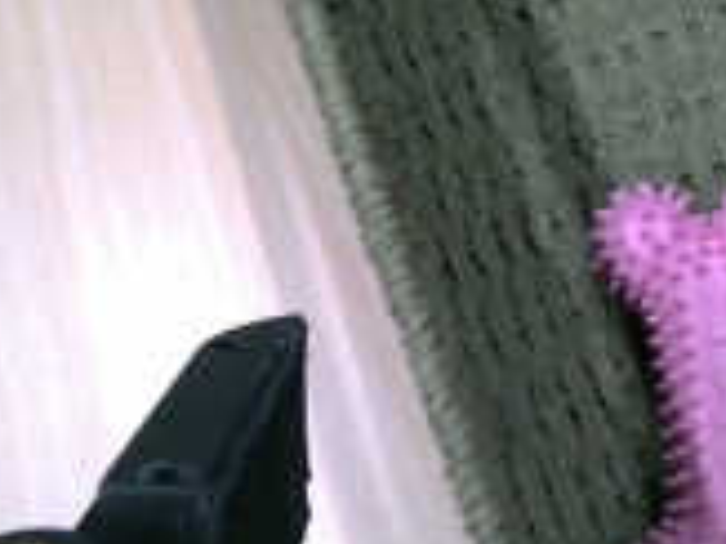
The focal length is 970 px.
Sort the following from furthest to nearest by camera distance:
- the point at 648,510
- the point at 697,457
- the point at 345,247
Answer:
the point at 345,247, the point at 648,510, the point at 697,457

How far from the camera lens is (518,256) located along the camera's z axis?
275mm

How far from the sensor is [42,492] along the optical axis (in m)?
0.293

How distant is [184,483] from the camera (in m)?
0.072

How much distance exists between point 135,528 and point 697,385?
0.586 ft

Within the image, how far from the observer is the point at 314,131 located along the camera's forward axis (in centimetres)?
31.1

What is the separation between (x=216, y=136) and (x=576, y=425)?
0.489ft

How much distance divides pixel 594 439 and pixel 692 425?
0.038 metres

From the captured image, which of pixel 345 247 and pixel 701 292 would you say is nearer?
pixel 701 292

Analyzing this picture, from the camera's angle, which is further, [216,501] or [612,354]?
[612,354]

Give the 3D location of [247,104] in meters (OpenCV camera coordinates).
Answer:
(-0.036, -0.054, 0.320)

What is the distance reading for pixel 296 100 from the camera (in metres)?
0.316

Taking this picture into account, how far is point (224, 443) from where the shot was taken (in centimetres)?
7.7

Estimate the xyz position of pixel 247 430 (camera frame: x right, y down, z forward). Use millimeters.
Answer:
(-9, 13, 81)

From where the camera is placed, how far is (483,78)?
29.7 centimetres

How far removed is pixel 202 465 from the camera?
7.4 centimetres

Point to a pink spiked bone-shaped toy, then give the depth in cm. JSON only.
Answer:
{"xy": [705, 385], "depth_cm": 22.1}

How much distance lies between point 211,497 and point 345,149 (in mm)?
102
